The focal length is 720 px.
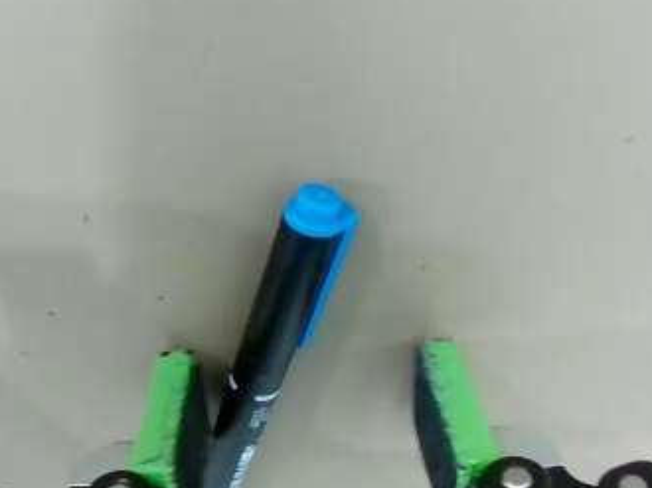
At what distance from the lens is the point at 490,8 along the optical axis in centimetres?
10.7

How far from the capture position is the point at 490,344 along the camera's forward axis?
145mm

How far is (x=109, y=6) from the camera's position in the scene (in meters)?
0.108

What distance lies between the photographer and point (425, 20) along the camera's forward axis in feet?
0.356

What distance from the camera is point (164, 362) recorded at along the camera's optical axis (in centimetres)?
14.3

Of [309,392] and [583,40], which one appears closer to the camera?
[583,40]

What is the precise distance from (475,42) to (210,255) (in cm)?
6.2

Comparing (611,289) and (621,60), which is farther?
(611,289)

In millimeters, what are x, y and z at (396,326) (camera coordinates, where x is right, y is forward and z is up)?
(14, 143, -17)

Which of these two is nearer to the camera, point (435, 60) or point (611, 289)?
point (435, 60)

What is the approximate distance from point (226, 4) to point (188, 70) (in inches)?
0.51

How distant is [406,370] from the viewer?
150mm

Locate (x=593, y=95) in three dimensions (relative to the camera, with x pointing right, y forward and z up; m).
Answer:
(0.045, 0.114, 0.025)

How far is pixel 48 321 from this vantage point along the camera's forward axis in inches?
5.74

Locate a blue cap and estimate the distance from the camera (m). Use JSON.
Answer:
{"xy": [279, 328], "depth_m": 0.133}

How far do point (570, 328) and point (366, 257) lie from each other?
46 millimetres

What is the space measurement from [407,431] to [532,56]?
3.52 inches

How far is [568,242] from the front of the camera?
13.0 centimetres
